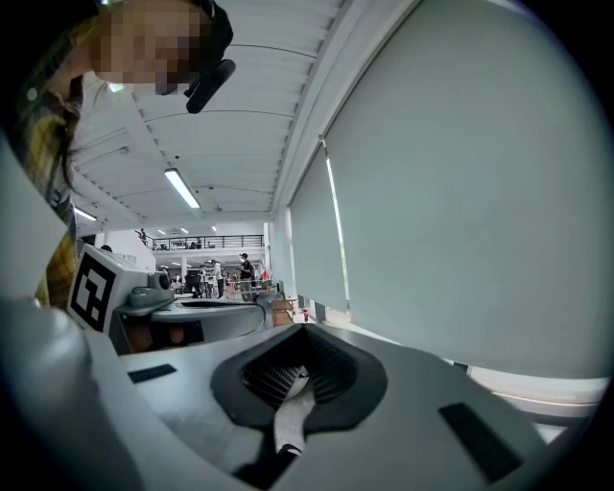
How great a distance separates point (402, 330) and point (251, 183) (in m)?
3.032

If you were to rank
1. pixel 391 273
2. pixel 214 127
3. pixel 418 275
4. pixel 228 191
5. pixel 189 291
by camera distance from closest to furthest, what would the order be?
pixel 418 275 < pixel 391 273 < pixel 214 127 < pixel 228 191 < pixel 189 291

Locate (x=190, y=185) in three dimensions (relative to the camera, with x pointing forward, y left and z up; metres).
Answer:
(2.169, 2.217, 1.186)

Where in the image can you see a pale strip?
(285, 422)

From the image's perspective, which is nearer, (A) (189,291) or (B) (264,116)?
(B) (264,116)

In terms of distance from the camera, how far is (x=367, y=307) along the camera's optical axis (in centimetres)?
90.0

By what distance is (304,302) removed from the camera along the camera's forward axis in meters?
2.488

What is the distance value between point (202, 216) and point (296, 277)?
2933mm

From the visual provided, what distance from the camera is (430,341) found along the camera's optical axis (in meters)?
0.476

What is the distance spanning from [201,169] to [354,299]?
9.199 feet

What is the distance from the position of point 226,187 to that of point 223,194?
28.1cm

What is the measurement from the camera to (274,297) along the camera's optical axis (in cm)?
255.5

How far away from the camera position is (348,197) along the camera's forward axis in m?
1.089

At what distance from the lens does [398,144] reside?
61.0cm

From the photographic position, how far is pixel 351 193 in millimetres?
1048

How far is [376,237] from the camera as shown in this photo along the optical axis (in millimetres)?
835

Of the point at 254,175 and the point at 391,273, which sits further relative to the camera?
the point at 254,175

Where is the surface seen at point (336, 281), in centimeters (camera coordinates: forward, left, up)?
(129.7, -26.1, -30.6)
